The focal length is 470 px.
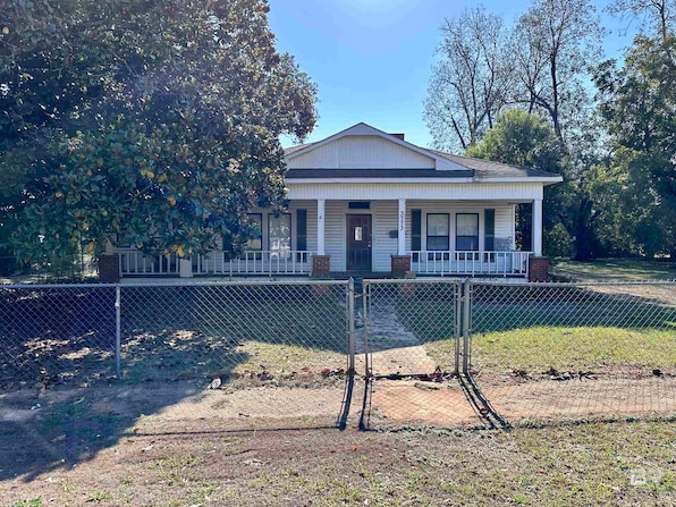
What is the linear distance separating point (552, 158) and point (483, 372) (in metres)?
20.5

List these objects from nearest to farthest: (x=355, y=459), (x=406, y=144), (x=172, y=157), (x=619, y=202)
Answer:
(x=355, y=459)
(x=172, y=157)
(x=406, y=144)
(x=619, y=202)

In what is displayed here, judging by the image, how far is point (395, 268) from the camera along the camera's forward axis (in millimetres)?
13876

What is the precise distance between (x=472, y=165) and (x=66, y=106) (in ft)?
41.4

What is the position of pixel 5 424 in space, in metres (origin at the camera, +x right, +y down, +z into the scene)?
(-3.19, 1.64, 4.52)

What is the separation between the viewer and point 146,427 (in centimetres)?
444

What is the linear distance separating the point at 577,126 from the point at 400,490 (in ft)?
115

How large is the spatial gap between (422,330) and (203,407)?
504 cm

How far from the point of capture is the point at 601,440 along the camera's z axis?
402 centimetres

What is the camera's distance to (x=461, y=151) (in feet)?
126

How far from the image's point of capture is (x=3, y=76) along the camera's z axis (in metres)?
7.21

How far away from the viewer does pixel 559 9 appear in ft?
106

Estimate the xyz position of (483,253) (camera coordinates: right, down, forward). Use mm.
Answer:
(4752, -3, 15152)

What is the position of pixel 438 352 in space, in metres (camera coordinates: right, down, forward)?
(1.59, 1.56, 7.37)

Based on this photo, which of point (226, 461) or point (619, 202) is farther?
point (619, 202)

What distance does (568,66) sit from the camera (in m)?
32.9

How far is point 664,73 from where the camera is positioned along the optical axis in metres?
22.6

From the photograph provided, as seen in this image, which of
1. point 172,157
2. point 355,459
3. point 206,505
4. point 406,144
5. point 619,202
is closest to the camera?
point 206,505

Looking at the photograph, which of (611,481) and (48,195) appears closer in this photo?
(611,481)

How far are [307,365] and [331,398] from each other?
1407mm

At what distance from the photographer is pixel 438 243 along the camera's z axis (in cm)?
1681

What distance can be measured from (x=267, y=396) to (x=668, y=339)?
7202mm

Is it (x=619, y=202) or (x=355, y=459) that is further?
(x=619, y=202)
